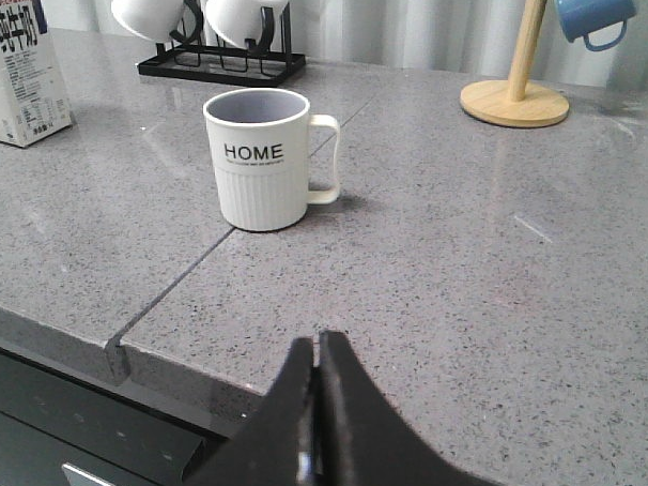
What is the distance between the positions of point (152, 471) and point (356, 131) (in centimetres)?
40.3

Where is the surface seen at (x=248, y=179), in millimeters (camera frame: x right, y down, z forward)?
(-59, -49, 407)

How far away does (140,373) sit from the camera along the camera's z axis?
0.350 m

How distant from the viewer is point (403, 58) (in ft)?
2.648

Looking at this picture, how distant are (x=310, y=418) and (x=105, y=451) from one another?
0.446 metres

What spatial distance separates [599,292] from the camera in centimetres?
37.2

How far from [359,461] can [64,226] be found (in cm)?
44.8

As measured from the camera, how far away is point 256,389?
0.307 m

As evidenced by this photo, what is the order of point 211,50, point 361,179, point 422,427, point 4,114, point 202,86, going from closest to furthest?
point 422,427 < point 361,179 < point 4,114 < point 202,86 < point 211,50

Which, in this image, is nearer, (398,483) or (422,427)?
(398,483)

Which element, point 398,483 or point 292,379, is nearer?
point 398,483

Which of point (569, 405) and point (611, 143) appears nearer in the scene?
point (569, 405)

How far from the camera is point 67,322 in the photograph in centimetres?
35.5

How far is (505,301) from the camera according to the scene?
0.366 meters

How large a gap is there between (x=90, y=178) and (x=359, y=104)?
34.1 centimetres

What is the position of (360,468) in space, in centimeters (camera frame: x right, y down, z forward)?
(0.5, 2.8, 6.7)

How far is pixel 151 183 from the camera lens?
0.513 meters

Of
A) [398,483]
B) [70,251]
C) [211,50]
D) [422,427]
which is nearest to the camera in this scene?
[398,483]

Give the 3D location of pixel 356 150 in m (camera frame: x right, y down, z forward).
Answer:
(0.035, -0.100, 0.567)

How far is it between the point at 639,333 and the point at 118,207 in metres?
0.420

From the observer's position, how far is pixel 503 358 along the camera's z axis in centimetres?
32.4

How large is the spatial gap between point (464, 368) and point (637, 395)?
0.094 meters

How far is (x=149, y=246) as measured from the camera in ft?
1.394
